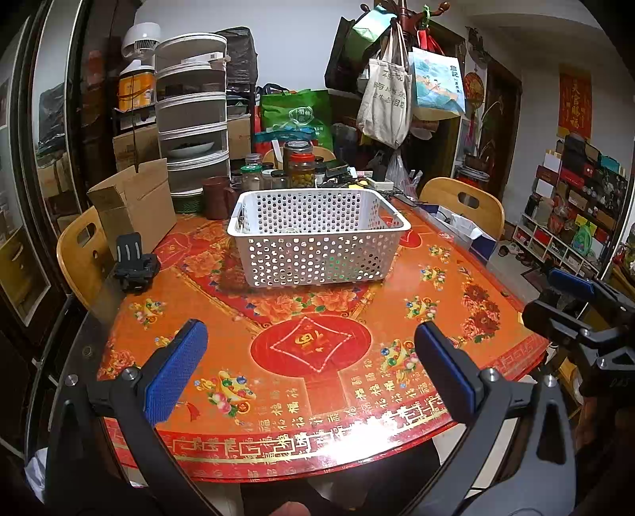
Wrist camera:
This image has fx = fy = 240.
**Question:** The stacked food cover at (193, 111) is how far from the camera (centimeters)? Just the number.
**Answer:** 57.3

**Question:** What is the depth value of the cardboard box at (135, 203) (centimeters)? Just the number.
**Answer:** 44.2

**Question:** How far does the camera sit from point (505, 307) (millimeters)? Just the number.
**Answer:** 398

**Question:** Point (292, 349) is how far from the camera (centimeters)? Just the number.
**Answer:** 33.9

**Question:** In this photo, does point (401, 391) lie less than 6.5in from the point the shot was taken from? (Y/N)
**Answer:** N

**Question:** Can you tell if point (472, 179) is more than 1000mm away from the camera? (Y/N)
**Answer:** Y

